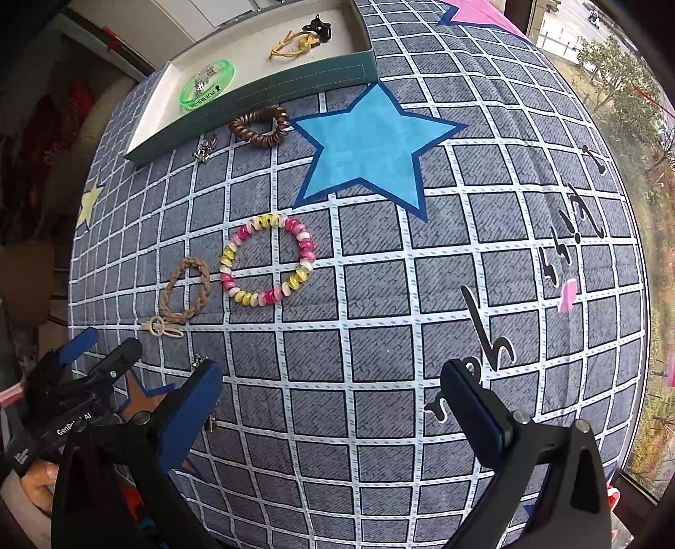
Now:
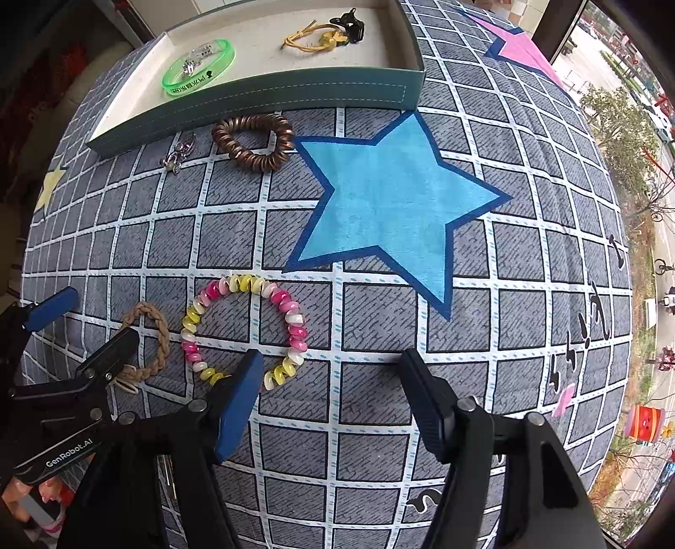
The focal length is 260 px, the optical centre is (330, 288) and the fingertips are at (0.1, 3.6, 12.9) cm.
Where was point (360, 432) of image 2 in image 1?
[366, 325]
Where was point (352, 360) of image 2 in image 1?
[352, 262]
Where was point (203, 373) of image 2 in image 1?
[237, 296]
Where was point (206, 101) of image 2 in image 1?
[220, 106]
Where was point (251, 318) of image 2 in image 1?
[272, 246]
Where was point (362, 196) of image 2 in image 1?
[345, 148]
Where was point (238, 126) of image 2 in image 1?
[248, 120]
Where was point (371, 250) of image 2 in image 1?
[355, 181]
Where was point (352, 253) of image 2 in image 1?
[342, 185]
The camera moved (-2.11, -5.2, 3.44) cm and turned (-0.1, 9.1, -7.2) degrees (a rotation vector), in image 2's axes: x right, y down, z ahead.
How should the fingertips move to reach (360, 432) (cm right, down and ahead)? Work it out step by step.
Match in image 1: (366, 325)
Lens distortion: too large to triangulate
Depth ≈ 12.1 cm
Right of the camera ≈ 1.6 cm
Down from the camera ≈ 7.5 cm
From the fingertips = (right, down, depth) - fingertips = (1.6, 7.5, 12.1) - (0.1, 3.6, 12.9) = (1.5, 3.9, -0.8) cm
Between the fingers? no
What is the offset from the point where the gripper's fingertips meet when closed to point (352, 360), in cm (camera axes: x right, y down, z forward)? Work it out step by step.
Match in image 1: (352, 262)
Lens distortion: small
With the camera's turn undone = (352, 262) rotated by (0.1, -9.1, 7.2) degrees = (314, 262)
Disparity in y = 262 - 360 = -98 px
Pixels from centre = 262 - 288 = -26 px
Depth = (focal length · move down - pixels from centre · move ahead) / disparity = (260 · (-5.2) - (-26) · 3.44) / (-98) = (-1352 - (-89.44)) / (-98) = -1262.56 / (-98) = 12.9 cm
Right of the camera = (x - centre x) · depth / focal length = (352 - 330) · 12.9 / 260 = 1.1 cm
Down from the camera = (y - centre y) · depth / focal length = (360 - 288) · 12.9 / 260 = 3.6 cm
From the fingertips = (right, down, depth) - fingertips = (1.1, 3.6, 12.9) - (0.1, 3.6, 12.9) = (1.0, 0.0, 0.0) cm
Between the fingers? yes
